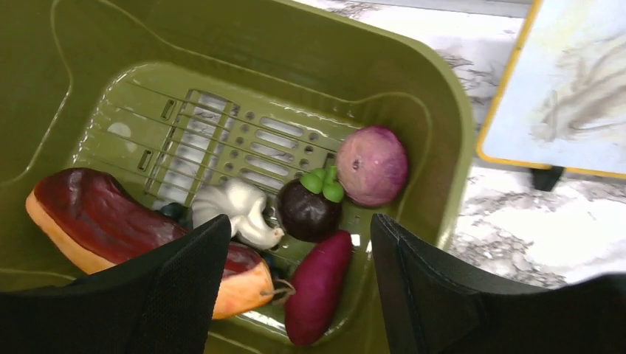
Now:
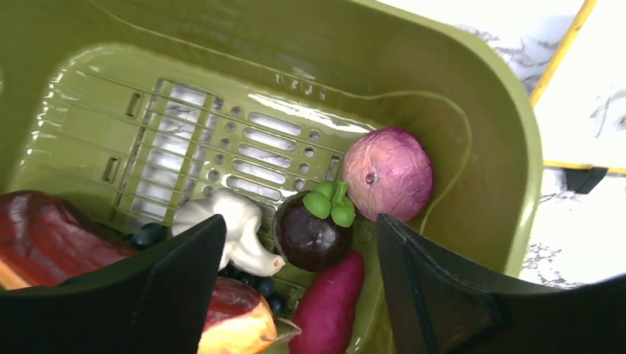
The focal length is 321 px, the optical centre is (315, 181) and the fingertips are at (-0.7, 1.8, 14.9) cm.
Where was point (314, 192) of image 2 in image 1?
[310, 174]
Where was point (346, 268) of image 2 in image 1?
[335, 242]
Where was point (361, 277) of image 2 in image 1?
[348, 251]
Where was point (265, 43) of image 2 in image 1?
[277, 63]
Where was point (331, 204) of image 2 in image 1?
[323, 184]
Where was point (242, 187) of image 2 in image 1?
[252, 178]
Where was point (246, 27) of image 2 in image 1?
[262, 50]
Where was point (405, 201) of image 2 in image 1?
[384, 182]
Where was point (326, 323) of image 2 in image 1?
[317, 285]
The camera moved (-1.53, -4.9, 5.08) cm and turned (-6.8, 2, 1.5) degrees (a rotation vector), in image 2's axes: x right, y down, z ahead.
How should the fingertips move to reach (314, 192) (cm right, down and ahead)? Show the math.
In image 1: (310, 174)
Lens distortion: small
Corrected for the turn = (310, 174) rotated by (6.8, -2, -1.5) degrees = (298, 136)
Parallax in y = 136 − 192 = -56 px
Pixels from centre = 136 − 181 = -45 px
Depth = (focal length × move down − pixels from centre × move ahead) ÷ parallax = (321 × (-4.9) − (-45) × 5.08) ÷ (-56) = (-1572.9 − (-228.6)) ÷ (-56) = -1344.3 ÷ (-56) = 24.0 cm
Right of the camera = (x − centre x) × depth ÷ focal length = (314 − 315) × 24.0 ÷ 321 = -0.1 cm
Down from the camera = (y − centre y) × depth ÷ focal length = (192 − 181) × 24.0 ÷ 321 = 0.8 cm
Offset = (right, down, depth) − fingertips = (-0.1, 0.8, 24.0) − (-0.7, 1.8, 14.9) = (0.6, -1.0, 9.1) cm
Between the fingers? no
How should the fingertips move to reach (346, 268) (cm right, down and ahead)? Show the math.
In image 1: (335, 242)
Lens distortion: small
Corrected for the turn = (335, 242) rotated by (6.8, -2, -1.5) degrees = (325, 203)
Parallax in y = 203 − 268 = -65 px
Pixels from centre = 203 − 181 = 22 px
Depth = (focal length × move down − pixels from centre × move ahead) ÷ parallax = (321 × (-4.9) − 22 × 5.08) ÷ (-65) = (-1572.9 − 111.76) ÷ (-65) = -1684.66 ÷ (-65) = 25.9 cm
Right of the camera = (x − centre x) × depth ÷ focal length = (346 − 315) × 25.9 ÷ 321 = 2.5 cm
Down from the camera = (y − centre y) × depth ÷ focal length = (268 − 181) × 25.9 ÷ 321 = 7.0 cm
Offset = (right, down, depth) − fingertips = (2.5, 7.0, 25.9) − (-0.7, 1.8, 14.9) = (3.2, 5.2, 11.0) cm
Between the fingers? no
